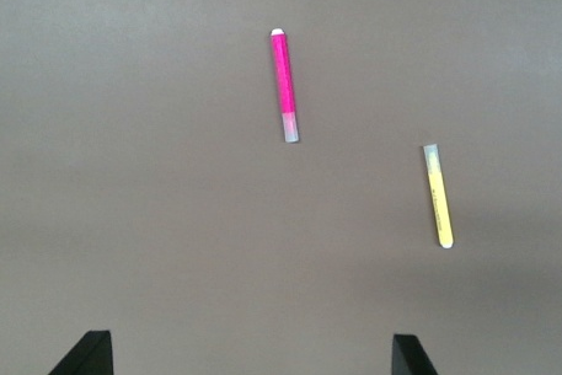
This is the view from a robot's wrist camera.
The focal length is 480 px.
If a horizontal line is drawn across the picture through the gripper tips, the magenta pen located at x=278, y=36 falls above it.
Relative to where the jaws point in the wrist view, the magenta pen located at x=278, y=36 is 172 mm up.
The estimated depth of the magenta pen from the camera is 555 mm.
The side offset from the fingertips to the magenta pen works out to 3 mm to the right.
